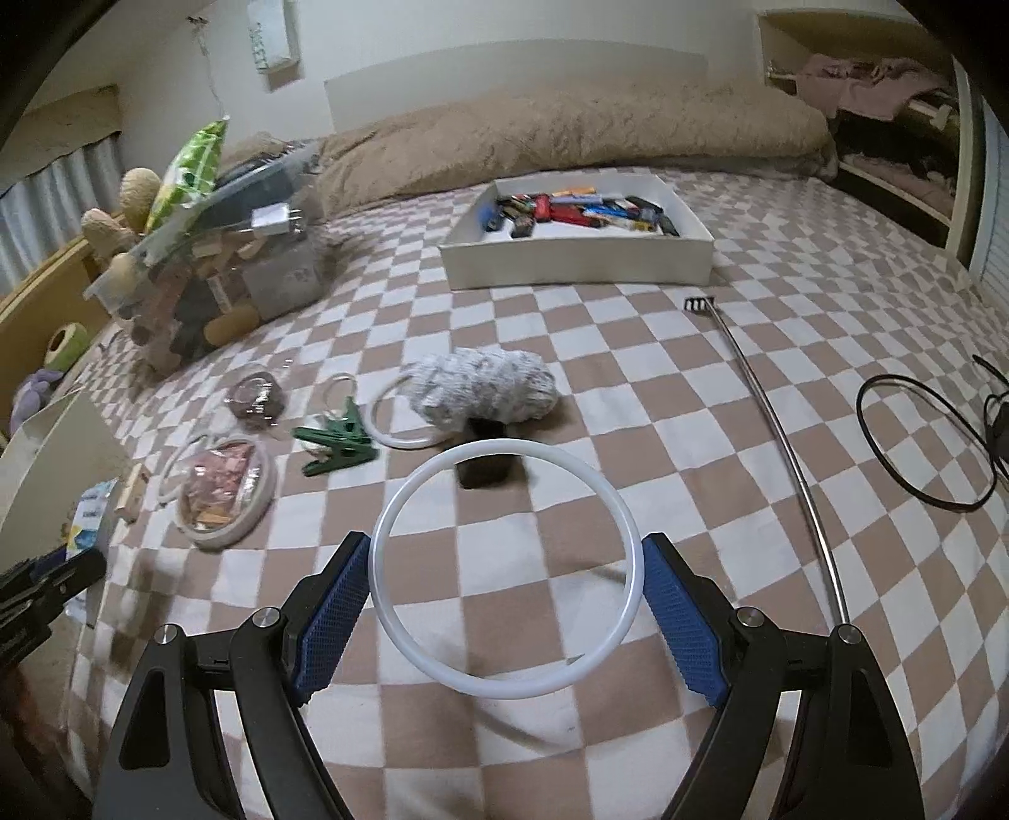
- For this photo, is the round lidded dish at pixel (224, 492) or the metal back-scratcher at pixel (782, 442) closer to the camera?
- the metal back-scratcher
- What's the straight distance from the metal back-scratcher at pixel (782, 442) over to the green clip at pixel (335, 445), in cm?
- 25.9 centimetres
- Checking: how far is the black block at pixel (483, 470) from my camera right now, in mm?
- 198 millimetres
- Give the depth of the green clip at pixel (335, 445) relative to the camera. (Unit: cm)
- 21.8 centimetres
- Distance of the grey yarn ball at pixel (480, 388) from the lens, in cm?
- 19.9 centimetres
